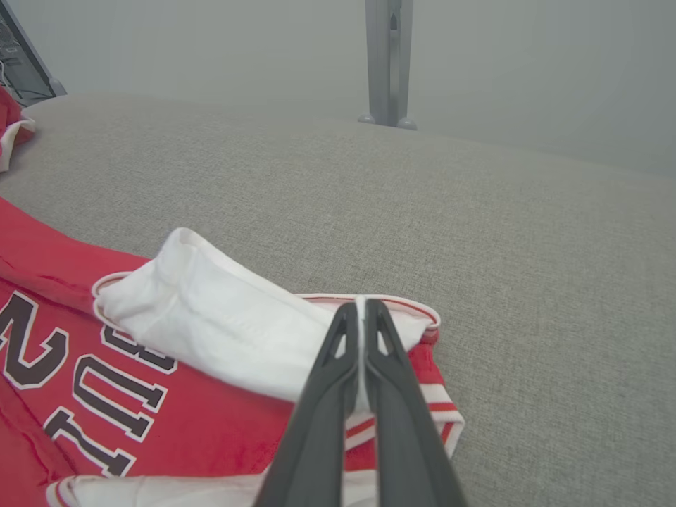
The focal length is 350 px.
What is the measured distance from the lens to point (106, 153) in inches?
14.00

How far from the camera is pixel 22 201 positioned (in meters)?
0.305

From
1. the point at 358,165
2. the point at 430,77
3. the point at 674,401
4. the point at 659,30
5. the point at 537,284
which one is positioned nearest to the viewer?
the point at 674,401

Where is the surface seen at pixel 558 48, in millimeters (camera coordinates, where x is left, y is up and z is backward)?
(-314, 293, -491)

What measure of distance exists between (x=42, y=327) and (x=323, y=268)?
178 millimetres

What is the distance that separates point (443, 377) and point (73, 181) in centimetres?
35.3

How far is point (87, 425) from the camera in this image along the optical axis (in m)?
0.175

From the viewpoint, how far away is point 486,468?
0.471 ft

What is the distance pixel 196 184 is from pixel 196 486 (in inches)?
9.48

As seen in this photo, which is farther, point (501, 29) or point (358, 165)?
point (501, 29)

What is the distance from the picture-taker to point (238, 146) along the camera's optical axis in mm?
347

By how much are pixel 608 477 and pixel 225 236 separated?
260 mm

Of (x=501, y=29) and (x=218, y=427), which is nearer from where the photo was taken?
(x=218, y=427)

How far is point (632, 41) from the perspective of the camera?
44.6cm

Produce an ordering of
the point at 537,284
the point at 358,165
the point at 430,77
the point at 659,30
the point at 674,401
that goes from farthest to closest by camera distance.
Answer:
the point at 430,77, the point at 659,30, the point at 358,165, the point at 537,284, the point at 674,401

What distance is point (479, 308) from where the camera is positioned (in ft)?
0.667

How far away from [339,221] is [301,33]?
526mm

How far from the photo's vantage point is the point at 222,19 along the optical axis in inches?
27.42

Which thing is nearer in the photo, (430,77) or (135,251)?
(135,251)

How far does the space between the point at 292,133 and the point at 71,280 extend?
22.6 centimetres

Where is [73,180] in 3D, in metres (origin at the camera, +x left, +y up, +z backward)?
(0.236, 0.065, -0.325)

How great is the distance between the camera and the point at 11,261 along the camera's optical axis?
9.23 inches

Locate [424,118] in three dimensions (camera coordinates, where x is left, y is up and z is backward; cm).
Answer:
(-15.9, 24.5, -64.5)
